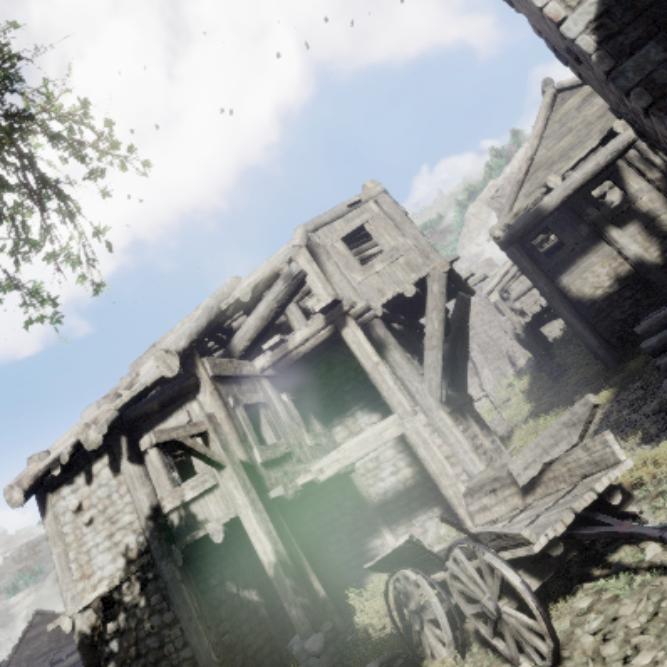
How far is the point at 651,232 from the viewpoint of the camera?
19.2 meters

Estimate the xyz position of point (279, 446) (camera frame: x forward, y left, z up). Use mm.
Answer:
(11162, 1225, -2369)

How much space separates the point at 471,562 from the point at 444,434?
23.9 feet

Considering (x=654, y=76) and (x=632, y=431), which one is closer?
(x=654, y=76)

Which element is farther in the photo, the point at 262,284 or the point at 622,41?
the point at 262,284

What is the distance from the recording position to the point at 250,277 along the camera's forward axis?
14081 millimetres

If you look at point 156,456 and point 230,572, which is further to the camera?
point 230,572

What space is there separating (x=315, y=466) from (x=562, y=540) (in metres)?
6.64

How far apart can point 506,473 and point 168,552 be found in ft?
20.8

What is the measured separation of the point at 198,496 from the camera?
996 centimetres

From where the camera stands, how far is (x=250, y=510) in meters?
8.16

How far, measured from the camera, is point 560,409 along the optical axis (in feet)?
60.6

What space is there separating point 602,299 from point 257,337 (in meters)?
13.0

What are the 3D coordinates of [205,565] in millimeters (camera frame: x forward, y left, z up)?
(10481, 2627, -4641)

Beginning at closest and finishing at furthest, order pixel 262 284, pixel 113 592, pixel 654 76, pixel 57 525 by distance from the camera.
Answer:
1. pixel 654 76
2. pixel 113 592
3. pixel 57 525
4. pixel 262 284

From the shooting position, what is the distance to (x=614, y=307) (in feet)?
64.3

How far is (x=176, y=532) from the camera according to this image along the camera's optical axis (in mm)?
10033

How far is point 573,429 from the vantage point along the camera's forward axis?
6278mm

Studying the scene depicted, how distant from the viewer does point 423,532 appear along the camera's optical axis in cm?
1318

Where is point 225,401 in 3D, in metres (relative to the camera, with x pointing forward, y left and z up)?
(10.44, 2.21, -1.36)

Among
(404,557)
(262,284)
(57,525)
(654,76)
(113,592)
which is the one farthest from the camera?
(262,284)

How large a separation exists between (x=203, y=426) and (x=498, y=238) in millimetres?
15104

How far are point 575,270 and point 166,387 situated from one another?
606 inches
